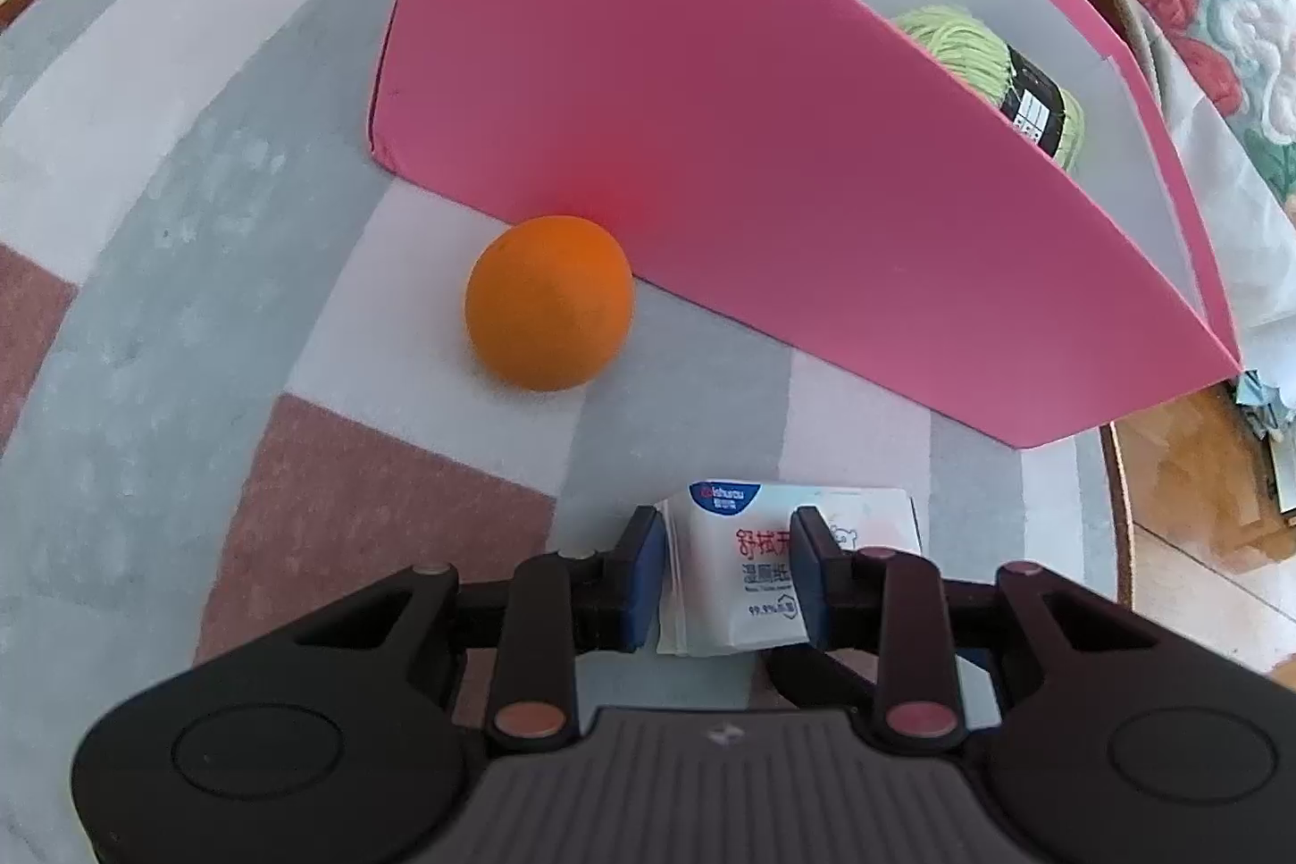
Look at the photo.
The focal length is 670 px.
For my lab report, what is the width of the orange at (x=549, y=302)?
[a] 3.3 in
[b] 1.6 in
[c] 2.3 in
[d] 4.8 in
b
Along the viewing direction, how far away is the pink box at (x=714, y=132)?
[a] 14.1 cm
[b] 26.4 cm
a
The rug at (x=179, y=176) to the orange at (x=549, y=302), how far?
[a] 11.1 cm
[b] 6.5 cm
a
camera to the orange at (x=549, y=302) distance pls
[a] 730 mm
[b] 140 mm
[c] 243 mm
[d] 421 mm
b
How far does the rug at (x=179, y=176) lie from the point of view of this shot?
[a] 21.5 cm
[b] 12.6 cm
b
